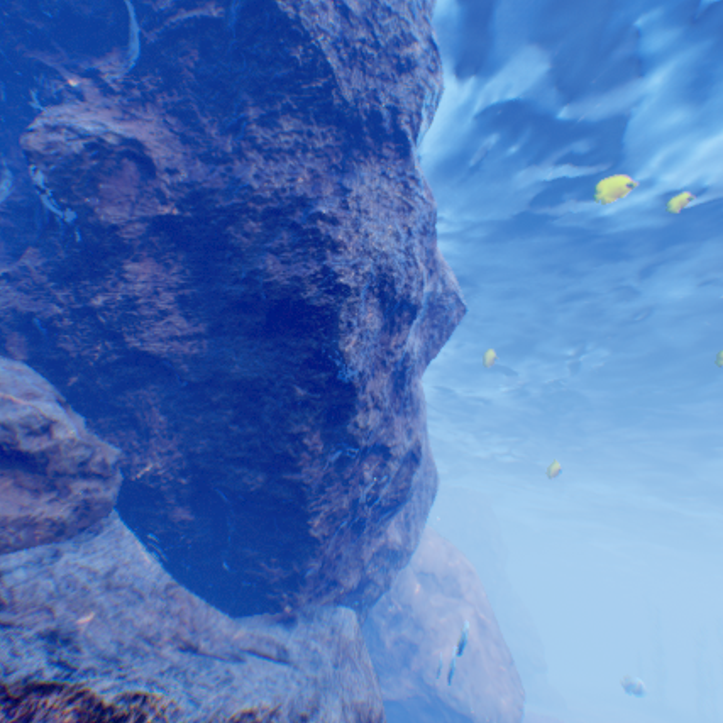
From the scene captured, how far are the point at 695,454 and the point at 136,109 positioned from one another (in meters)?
29.5

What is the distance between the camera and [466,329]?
1931 centimetres

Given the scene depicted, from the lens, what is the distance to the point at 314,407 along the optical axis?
639cm

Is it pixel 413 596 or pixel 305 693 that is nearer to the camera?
pixel 305 693

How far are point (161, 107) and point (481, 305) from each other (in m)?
13.0

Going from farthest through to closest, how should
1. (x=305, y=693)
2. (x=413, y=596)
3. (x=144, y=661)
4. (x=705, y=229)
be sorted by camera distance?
1. (x=413, y=596)
2. (x=705, y=229)
3. (x=305, y=693)
4. (x=144, y=661)

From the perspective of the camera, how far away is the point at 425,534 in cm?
1824

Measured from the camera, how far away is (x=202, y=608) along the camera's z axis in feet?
18.7

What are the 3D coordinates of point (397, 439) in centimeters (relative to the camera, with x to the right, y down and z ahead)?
(48, 100, 745)

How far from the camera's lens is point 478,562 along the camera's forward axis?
1669 inches

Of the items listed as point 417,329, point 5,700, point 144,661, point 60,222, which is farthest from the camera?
point 417,329

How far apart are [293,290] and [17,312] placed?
3262 millimetres

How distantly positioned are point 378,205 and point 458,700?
1236 cm

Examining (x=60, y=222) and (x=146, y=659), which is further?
(x=60, y=222)

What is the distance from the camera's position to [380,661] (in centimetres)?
1381

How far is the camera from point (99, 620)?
4.53m

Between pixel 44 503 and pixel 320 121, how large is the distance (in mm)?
5038

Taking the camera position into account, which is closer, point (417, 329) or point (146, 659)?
point (146, 659)

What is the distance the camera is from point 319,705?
5.12 metres

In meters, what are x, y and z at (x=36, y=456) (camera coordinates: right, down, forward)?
(-3.18, 0.89, 5.47)

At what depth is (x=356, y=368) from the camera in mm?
6213

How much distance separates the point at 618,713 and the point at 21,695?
152 ft

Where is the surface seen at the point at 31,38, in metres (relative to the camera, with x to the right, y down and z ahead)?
(-4.00, -3.92, 6.12)
